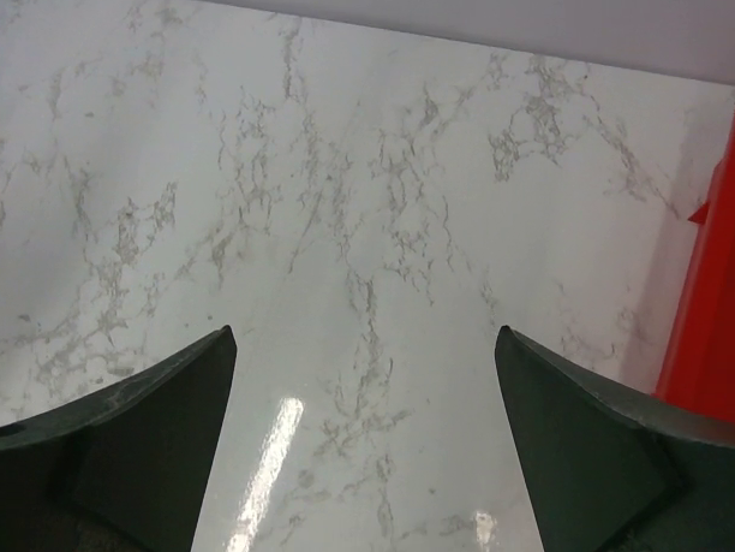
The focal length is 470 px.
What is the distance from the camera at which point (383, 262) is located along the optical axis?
40.2 centimetres

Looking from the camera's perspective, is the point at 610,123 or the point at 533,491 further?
the point at 610,123

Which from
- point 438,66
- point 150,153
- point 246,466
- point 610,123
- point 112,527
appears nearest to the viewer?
point 112,527

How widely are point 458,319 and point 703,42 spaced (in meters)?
0.30

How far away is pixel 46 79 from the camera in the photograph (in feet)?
1.79

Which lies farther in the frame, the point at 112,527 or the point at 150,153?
the point at 150,153

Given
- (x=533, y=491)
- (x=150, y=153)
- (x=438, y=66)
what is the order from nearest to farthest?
1. (x=533, y=491)
2. (x=438, y=66)
3. (x=150, y=153)

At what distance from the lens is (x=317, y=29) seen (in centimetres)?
49.5

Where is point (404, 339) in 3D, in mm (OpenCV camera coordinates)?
(30, 51, 379)

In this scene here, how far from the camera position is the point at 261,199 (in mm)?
444

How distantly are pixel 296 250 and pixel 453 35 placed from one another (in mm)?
265

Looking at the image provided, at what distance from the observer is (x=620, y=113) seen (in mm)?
404

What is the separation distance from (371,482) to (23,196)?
46.6cm

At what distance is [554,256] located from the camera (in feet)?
1.24

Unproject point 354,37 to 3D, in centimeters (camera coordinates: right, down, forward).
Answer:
(-1.3, -24.5, 48.2)

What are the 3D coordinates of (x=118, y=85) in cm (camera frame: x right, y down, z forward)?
(-27.8, -21.2, 52.2)

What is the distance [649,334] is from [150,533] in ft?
1.18

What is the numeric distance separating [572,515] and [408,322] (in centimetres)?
28.7

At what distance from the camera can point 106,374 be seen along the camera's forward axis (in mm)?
418

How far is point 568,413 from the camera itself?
9.7 cm

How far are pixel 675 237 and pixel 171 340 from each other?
0.43m

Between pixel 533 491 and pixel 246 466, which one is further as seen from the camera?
pixel 246 466

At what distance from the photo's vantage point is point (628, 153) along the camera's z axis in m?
0.39
